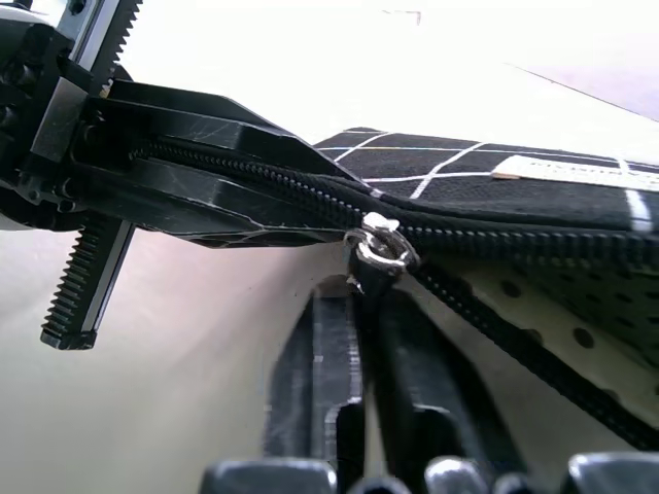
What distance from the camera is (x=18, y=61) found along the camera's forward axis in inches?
3.40

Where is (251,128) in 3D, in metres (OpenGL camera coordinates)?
(-0.015, 0.025, -0.086)

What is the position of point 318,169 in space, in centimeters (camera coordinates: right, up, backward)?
(-0.1, 1.7, -8.8)

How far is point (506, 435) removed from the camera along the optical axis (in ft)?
0.197

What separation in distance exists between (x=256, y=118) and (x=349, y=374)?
57 mm

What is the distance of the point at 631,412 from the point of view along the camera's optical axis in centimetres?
7.0

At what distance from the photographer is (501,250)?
0.067m

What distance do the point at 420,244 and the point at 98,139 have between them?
80 millimetres

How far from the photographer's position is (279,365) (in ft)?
0.222

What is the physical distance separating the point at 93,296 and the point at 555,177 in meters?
0.126

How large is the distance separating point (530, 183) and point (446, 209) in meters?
0.025

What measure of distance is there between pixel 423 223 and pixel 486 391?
0.098 feet

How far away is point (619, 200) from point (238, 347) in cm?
13.4

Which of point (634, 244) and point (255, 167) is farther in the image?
point (255, 167)

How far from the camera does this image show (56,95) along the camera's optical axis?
0.090 metres

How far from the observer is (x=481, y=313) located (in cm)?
7.5

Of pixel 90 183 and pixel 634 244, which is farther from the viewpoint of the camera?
pixel 90 183

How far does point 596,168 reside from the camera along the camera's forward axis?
3.38 inches

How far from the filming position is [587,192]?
7.6 cm

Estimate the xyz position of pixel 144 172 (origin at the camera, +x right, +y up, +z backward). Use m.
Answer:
(-0.042, 0.017, -0.094)
